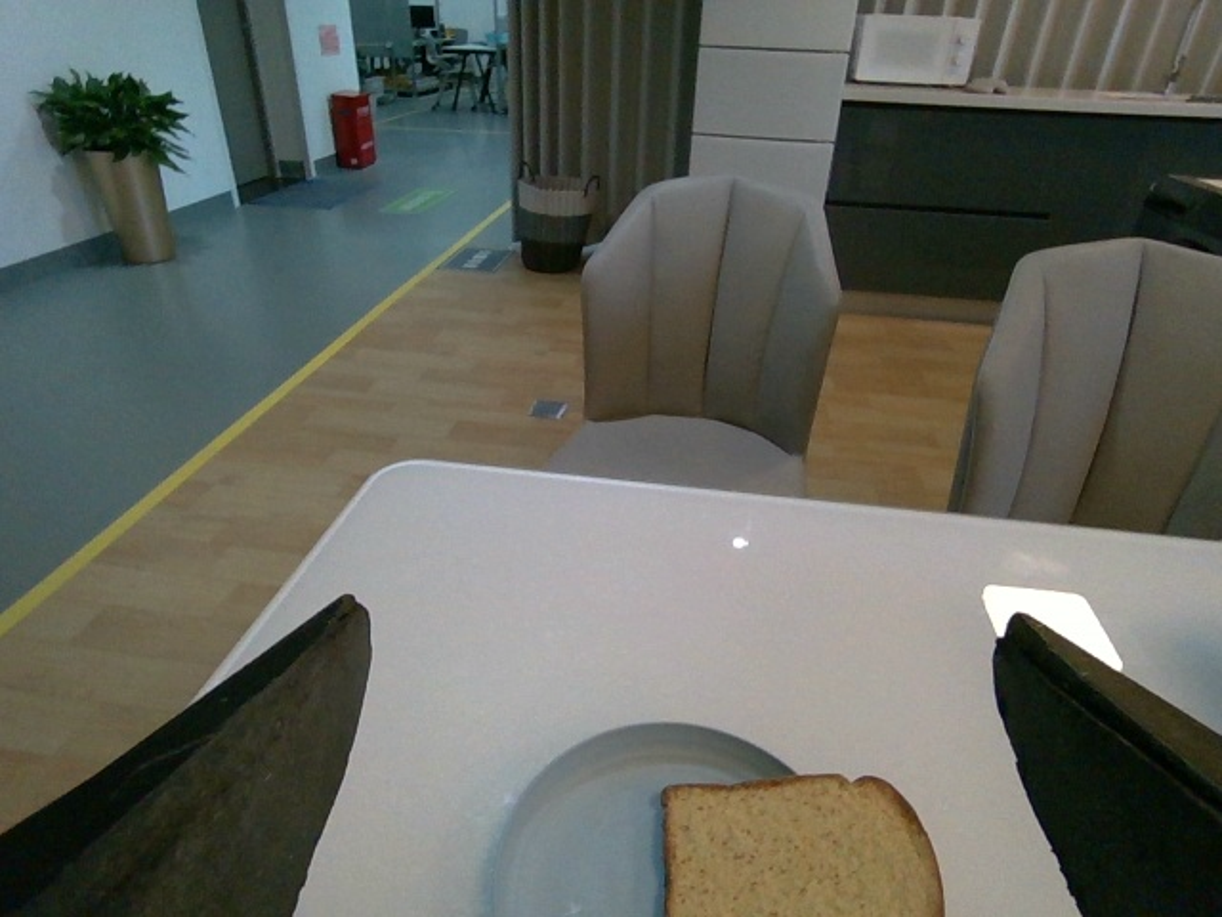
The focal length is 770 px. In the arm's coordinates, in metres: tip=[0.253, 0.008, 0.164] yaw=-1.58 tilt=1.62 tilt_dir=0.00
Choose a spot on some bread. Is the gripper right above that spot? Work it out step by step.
Bread: at (799, 849)
Spot straight below the gripper: below the image
Error right in the image ≈ 0.097 m
Error up in the image ≈ 0.181 m
Image right, in the arm's axes = (cos(yaw), sin(yaw)) = (cos(-1.58), sin(-1.58)) = (-0.009, -1.000)
Image up, in the arm's axes = (-sin(yaw), cos(yaw)) = (1.000, -0.009)
Move = error right × image right + error up × image up = 0.097 × (-0.009, -1.000) + 0.181 × (1.000, -0.009) = (0.180, -0.099) m
Goal = tip + move = (0.253, 0.008) + (0.180, -0.099) = (0.433, -0.091) m
Length of the move = √(0.180² + (-0.099)²) = 0.205 m
Lined up (within 0.02 m)? 0.205 ≥ 0.02, so no
